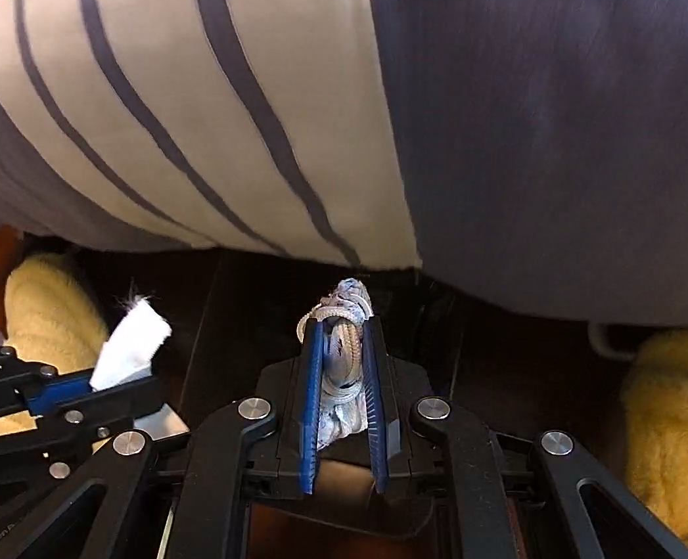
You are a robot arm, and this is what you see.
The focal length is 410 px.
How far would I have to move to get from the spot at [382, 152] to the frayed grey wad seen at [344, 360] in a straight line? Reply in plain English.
The distance separating the spot at [382, 152] and the frayed grey wad seen at [344, 360] is roughly 6.9 cm.
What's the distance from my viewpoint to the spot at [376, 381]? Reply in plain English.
From where the picture was taken, the spot at [376, 381] is about 8.8 cm away.
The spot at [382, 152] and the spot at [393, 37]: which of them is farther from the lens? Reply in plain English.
Between the spot at [382, 152] and the spot at [393, 37], the greater distance from the camera belongs to the spot at [382, 152].
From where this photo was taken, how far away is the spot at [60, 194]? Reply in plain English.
The depth at the spot at [60, 194] is 21.6 cm.
